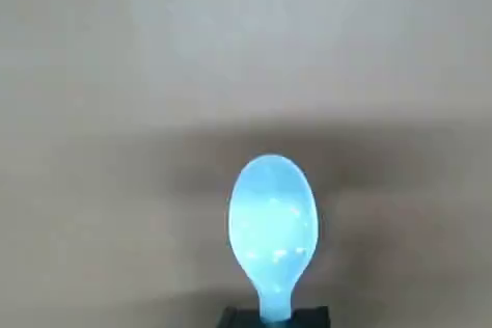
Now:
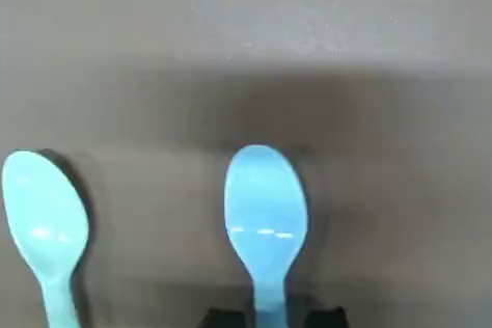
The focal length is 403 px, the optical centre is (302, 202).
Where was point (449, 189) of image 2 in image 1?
out of view
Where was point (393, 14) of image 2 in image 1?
out of view
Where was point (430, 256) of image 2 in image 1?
out of view
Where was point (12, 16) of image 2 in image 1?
out of view
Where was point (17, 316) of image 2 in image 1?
out of view
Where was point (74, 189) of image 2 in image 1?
out of view
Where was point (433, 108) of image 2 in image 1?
out of view
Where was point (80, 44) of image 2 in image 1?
out of view
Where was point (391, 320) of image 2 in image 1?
out of view
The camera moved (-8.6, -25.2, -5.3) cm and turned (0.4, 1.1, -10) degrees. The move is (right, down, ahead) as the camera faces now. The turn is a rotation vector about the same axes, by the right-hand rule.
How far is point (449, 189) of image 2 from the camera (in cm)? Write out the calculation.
Same point in image 1: out of view, so can't triangulate
Depth by eye ~ 15.6 cm
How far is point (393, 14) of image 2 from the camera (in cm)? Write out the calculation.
Same point in image 1: out of view, so can't triangulate
Depth by eye ~ 13.9 cm
